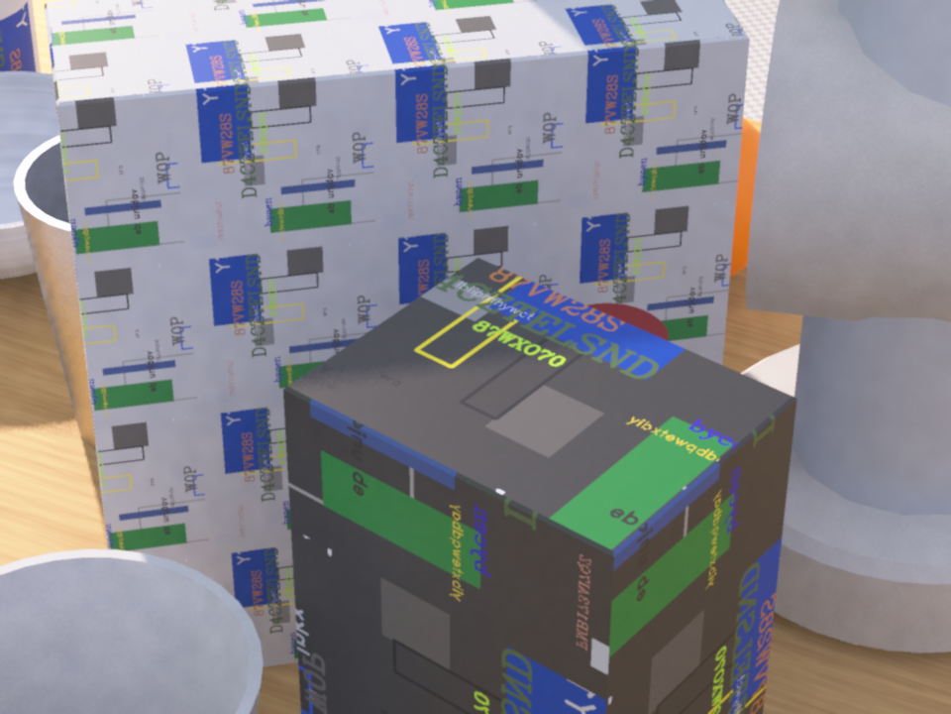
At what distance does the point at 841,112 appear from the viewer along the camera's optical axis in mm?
608

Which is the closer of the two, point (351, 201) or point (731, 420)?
point (731, 420)

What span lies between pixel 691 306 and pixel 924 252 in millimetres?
66

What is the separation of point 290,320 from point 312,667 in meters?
0.099

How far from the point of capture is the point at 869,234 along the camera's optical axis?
24.13 inches

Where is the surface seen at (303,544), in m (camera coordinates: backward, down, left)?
(-0.533, 0.044, 0.041)

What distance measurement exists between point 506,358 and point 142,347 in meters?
0.125

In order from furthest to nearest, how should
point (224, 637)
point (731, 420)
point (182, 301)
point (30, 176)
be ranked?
1. point (30, 176)
2. point (182, 301)
3. point (224, 637)
4. point (731, 420)

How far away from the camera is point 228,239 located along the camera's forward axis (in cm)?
58.5

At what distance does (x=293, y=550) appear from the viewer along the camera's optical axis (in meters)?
0.537

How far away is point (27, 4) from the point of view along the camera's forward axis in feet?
2.958

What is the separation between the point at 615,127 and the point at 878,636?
18.6 centimetres

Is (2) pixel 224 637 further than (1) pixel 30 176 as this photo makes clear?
No

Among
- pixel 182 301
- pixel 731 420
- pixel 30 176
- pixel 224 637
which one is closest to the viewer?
pixel 731 420

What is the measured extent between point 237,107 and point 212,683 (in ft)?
0.474

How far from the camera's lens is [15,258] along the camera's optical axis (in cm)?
80.9

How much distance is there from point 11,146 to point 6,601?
14.43 inches

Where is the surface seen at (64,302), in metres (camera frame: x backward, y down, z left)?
(-0.716, -0.017, 0.130)

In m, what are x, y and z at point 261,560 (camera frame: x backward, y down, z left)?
(-0.649, 0.059, 0.062)

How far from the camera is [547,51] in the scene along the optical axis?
1.888ft

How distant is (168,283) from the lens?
1.931 feet

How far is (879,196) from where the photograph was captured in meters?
0.608

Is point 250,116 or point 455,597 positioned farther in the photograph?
point 250,116
